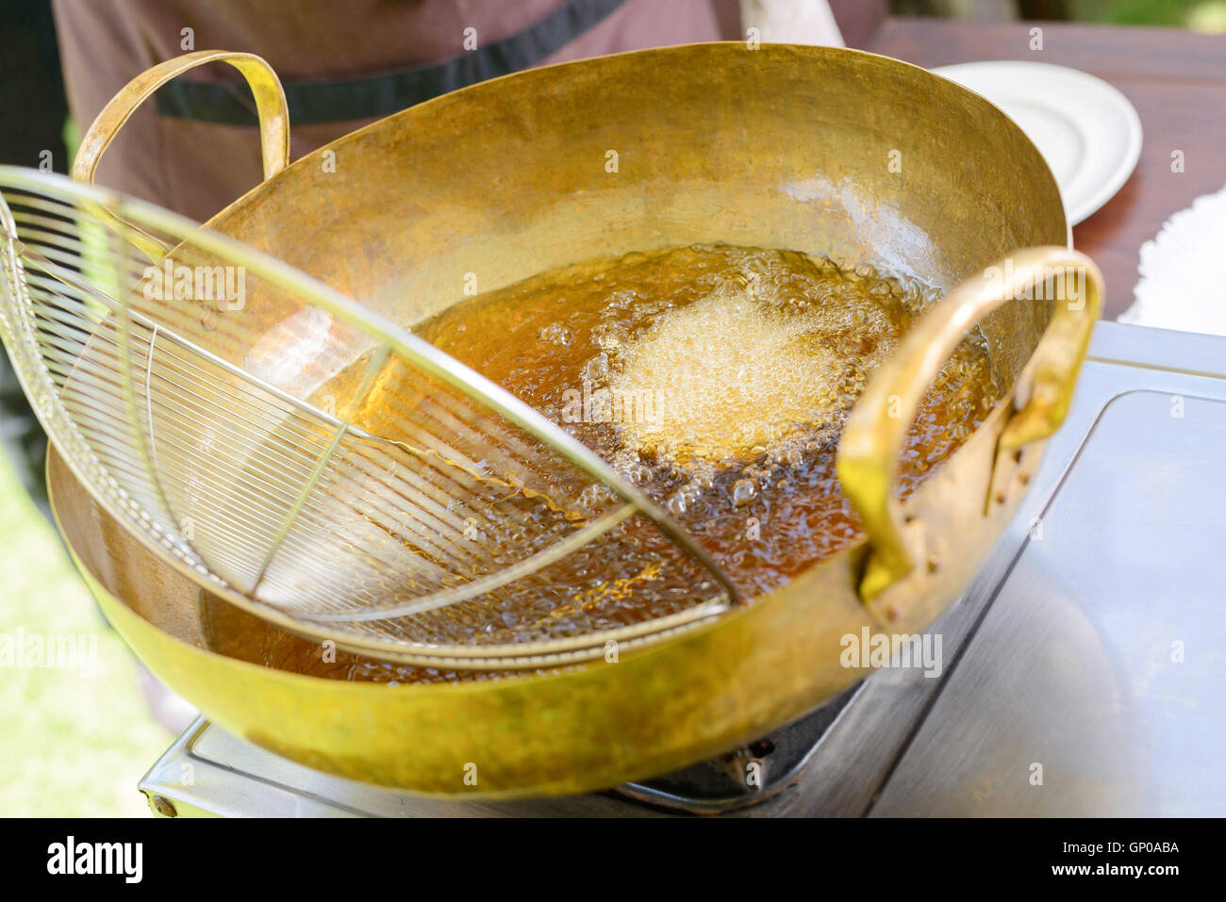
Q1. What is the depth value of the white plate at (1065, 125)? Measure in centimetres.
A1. 95.4 cm

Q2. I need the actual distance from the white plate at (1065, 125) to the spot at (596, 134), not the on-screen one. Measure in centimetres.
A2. 30.3 cm

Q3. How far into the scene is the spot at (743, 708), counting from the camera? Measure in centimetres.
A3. 52.4 cm

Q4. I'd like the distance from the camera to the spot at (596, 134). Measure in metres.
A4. 0.807 m

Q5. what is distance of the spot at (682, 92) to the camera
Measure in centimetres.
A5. 79.8 cm

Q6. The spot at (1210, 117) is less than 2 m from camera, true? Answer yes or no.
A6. yes

